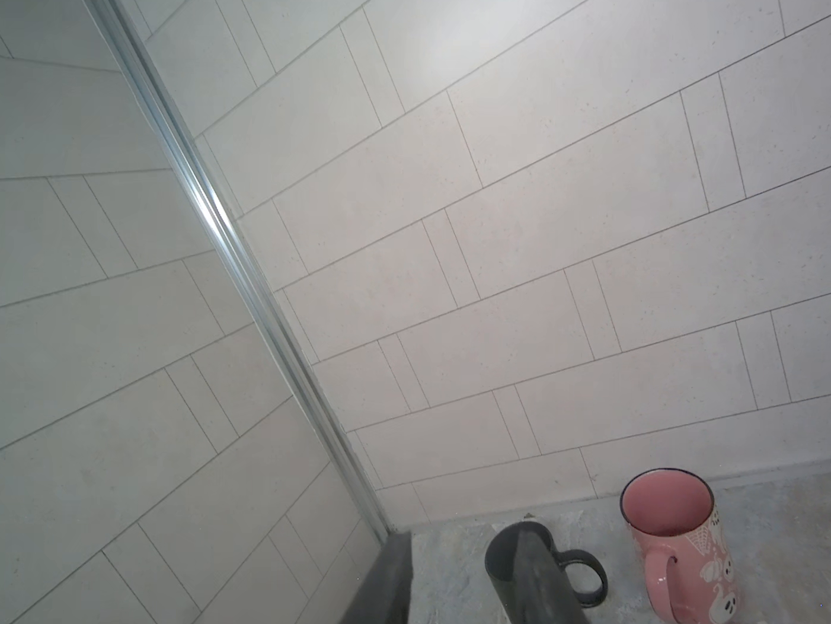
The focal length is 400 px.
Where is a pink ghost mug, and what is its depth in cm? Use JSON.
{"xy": [671, 516], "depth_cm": 43.0}
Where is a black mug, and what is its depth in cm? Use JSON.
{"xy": [501, 548], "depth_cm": 47.0}
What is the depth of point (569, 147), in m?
0.48
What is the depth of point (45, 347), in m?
0.41
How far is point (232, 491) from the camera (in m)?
0.52
